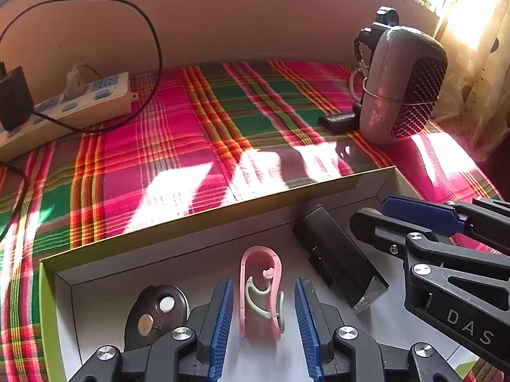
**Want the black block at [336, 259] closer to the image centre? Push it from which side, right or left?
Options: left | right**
right

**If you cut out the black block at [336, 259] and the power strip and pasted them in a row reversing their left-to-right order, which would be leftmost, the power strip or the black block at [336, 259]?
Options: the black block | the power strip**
the black block

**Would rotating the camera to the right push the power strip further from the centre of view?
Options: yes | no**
yes

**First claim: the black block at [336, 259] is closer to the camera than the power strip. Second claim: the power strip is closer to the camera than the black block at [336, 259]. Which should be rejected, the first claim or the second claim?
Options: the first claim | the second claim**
the second claim

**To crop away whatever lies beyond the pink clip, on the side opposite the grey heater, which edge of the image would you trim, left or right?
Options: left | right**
left

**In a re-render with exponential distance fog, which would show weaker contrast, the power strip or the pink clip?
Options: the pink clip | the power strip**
the power strip

